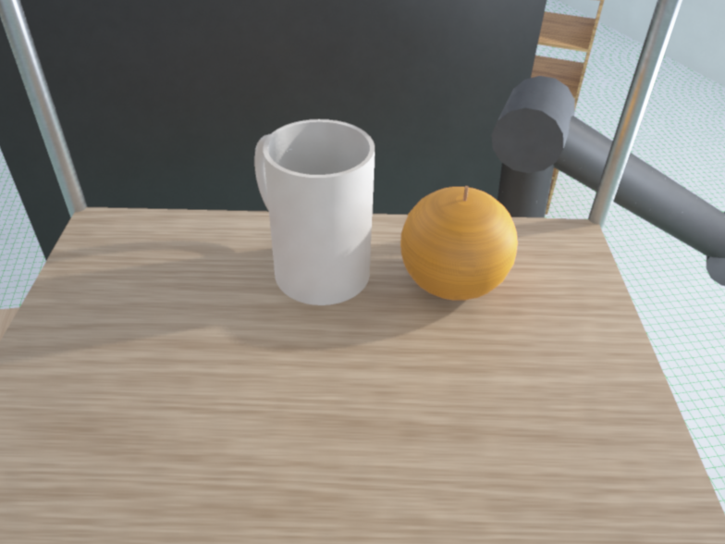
With the mug at (318, 207) as zero, what's the depth of the surface at (203, 286) in mm? Number only.
Answer: 68
Is it the case that the surface at (359, 387) is closer to the camera than the surface at (253, 161)? True or false?
Answer: True
Find which of the surface at (249, 225) and the surface at (670, 231) lies farther from the camera.
Answer: surface at (670, 231)
Let me know the depth of the surface at (439, 509). Use mm. Number only.
Answer: 337
Is the gap between the camera and the surface at (80, 1) smaller than 300 millimetres? True or false?
Answer: False
How distant is the surface at (249, 225) from the mug at (318, 207) in mm? Number only.
Answer: 137
